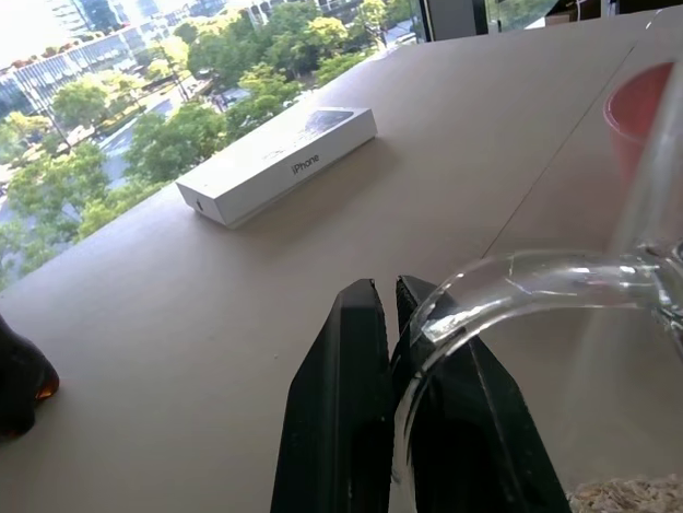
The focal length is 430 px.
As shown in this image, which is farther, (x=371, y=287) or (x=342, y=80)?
(x=342, y=80)

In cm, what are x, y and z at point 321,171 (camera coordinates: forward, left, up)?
(39.7, 1.5, 7.7)

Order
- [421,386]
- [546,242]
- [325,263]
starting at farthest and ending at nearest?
[325,263], [546,242], [421,386]

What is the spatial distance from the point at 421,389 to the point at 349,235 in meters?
0.23

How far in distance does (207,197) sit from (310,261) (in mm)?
128

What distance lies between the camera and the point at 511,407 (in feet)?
0.21

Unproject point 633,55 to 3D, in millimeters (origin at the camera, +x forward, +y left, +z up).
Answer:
(359, -238, 165)

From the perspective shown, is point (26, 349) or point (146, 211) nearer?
point (26, 349)

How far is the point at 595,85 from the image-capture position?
13.39 inches

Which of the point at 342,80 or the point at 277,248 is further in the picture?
the point at 342,80

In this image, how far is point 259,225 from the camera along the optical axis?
0.36m

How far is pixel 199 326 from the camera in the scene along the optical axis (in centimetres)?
27.5

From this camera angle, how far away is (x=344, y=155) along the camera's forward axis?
0.41 m

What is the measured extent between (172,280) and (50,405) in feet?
0.37

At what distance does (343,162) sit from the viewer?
40.2 centimetres

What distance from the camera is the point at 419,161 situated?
1.160 feet

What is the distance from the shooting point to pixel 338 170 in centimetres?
39.3

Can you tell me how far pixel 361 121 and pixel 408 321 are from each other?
35.1 centimetres

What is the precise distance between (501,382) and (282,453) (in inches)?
1.31

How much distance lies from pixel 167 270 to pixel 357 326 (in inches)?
12.38

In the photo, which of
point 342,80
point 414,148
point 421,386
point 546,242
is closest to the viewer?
point 421,386

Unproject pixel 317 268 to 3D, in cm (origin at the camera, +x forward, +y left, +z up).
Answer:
(28.0, 1.4, -0.7)

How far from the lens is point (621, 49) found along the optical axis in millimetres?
376
